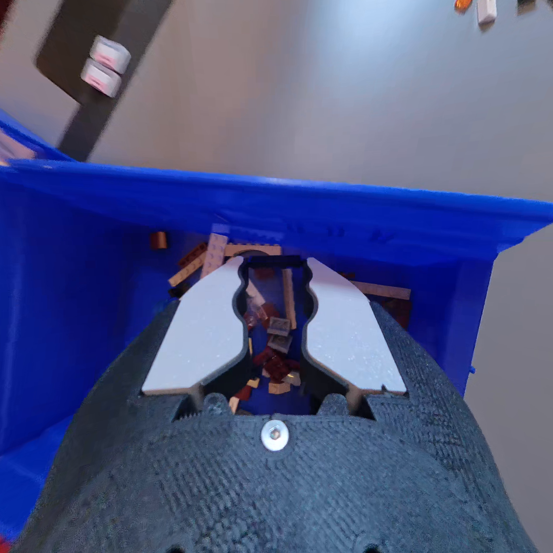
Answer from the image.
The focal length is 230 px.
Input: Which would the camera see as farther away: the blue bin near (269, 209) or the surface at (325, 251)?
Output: the surface at (325, 251)
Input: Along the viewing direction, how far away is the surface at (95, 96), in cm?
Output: approximately 24.0 centimetres
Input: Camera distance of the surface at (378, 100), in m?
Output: approximately 0.175 metres
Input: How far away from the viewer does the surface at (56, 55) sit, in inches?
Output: approximately 9.9 inches
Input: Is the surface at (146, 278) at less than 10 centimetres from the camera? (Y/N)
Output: N
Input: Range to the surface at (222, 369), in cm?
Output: approximately 6.7 centimetres
